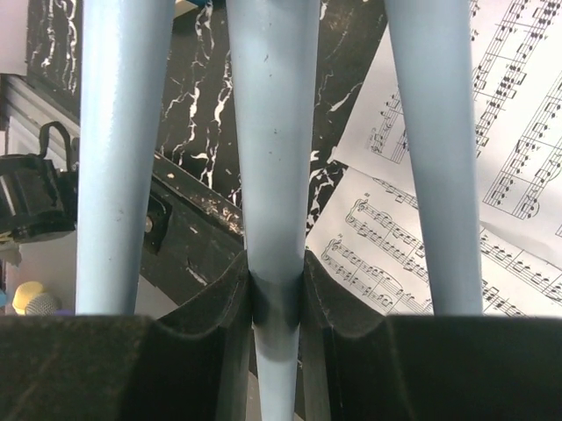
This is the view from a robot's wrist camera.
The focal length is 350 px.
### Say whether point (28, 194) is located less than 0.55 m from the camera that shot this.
yes

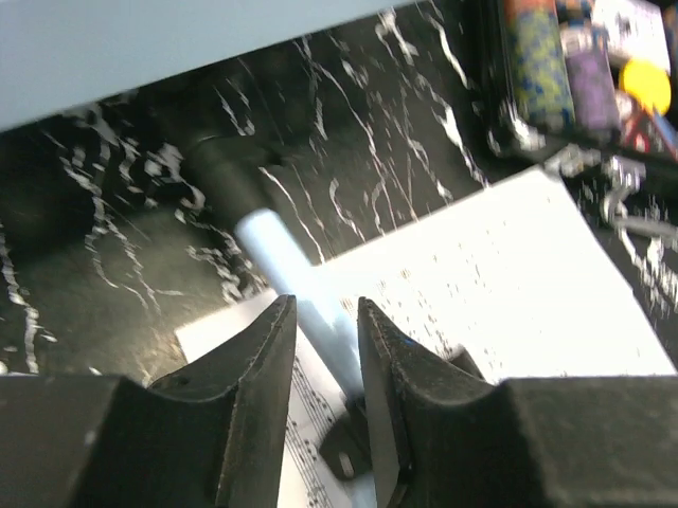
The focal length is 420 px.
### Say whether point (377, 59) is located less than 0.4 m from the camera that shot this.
yes

